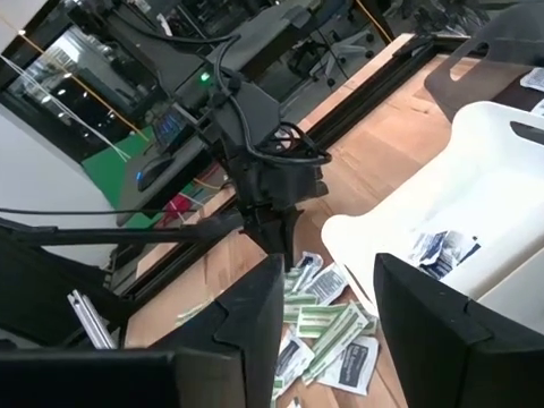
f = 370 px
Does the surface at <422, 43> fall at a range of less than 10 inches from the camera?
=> Nope
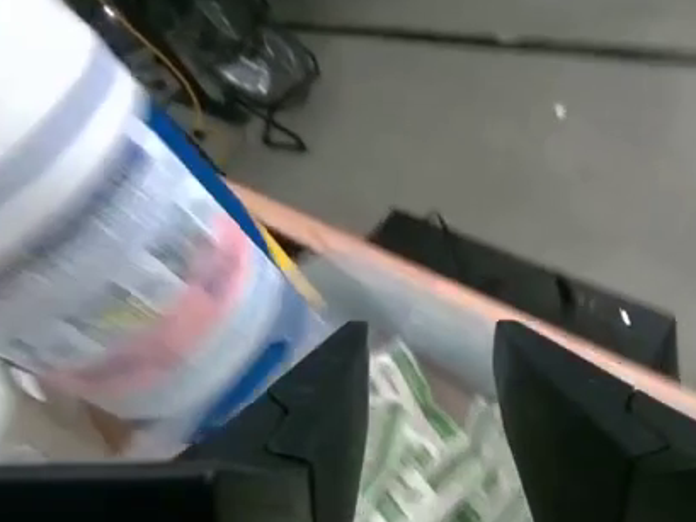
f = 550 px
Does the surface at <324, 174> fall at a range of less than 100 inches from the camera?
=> Yep
